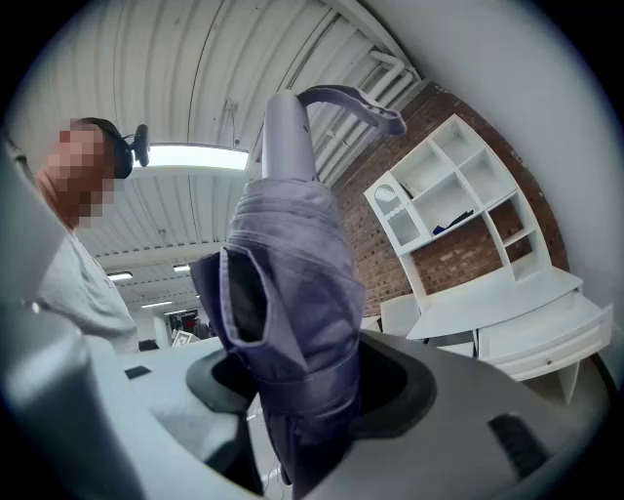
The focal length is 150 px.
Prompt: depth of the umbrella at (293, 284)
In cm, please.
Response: 6.6

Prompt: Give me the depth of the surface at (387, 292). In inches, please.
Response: 58.4

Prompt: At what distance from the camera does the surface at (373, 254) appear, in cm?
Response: 158.1

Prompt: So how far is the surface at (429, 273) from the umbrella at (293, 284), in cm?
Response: 150.3

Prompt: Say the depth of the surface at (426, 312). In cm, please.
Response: 96.3

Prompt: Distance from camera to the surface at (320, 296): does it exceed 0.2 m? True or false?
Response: False

